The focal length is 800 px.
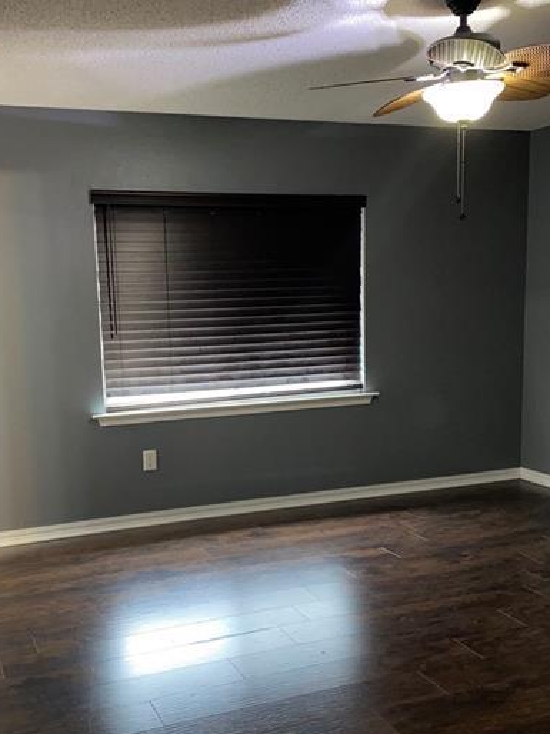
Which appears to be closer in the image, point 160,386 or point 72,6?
point 72,6

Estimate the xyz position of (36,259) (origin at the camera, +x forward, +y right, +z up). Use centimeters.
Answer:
(413, -123, 55)

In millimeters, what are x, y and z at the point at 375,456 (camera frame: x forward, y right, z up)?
(5000, 622, -561)

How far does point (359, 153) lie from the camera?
482 centimetres

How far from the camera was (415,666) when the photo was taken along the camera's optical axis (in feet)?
8.94

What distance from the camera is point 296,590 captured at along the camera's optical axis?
3434 millimetres

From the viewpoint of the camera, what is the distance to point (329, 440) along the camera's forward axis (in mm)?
4872

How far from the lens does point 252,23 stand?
9.65ft

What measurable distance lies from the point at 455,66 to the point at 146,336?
7.63 ft

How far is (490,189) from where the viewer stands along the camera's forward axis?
518 centimetres

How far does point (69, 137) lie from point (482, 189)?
254cm

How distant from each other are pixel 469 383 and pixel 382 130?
65.2 inches

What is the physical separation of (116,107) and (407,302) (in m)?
2.05

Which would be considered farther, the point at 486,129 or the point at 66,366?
the point at 486,129

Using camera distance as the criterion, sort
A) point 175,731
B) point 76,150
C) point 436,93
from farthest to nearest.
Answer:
point 76,150 → point 436,93 → point 175,731

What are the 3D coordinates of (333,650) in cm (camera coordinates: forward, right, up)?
(285, 21, -103)

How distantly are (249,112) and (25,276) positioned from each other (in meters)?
1.47

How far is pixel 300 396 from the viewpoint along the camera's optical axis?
4.79 metres

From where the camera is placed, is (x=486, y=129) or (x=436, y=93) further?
(x=486, y=129)

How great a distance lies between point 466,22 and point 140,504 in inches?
114

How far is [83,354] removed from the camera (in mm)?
4260

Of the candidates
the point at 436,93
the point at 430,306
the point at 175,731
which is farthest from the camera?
the point at 430,306

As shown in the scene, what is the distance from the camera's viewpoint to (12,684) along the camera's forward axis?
262cm
